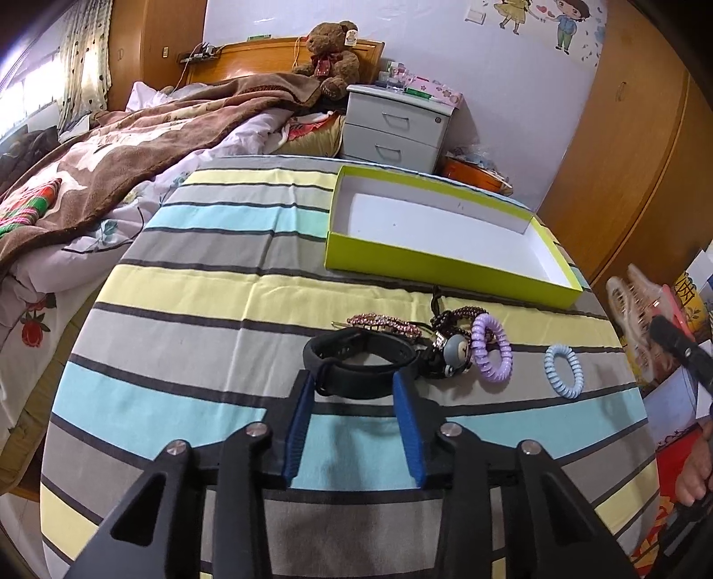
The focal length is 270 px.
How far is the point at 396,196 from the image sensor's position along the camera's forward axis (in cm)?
31.3

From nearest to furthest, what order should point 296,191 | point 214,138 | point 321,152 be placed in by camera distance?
point 296,191
point 214,138
point 321,152

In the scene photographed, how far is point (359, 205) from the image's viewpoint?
0.948ft

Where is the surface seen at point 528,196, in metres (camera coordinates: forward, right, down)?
(1.184, 0.965, -0.604)

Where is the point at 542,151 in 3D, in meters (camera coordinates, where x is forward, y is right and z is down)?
(0.986, 0.975, -0.799)

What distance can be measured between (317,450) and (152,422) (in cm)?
10.0

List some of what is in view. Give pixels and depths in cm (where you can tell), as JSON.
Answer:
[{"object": "purple spiral hair tie", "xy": [492, 353]}, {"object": "black wristband", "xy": [356, 363]}, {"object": "round charm", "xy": [454, 352], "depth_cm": 14.5}, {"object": "orange basin", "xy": [477, 176], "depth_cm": 106.4}, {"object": "pink rhinestone hair clip", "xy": [383, 323], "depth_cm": 19.0}, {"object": "striped cloth", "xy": [201, 284], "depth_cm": 18.8}]

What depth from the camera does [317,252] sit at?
23.0cm

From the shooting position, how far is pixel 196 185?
287mm

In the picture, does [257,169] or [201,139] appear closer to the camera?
[257,169]

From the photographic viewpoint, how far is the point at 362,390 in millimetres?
127

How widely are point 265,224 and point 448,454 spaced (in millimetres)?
243

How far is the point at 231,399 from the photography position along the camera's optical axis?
0.140 meters

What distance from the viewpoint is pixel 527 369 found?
18.7 centimetres

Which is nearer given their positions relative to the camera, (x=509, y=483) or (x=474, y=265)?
(x=509, y=483)

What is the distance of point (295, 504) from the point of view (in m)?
0.110

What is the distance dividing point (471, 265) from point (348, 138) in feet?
3.231

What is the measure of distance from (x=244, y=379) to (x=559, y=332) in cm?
28.3
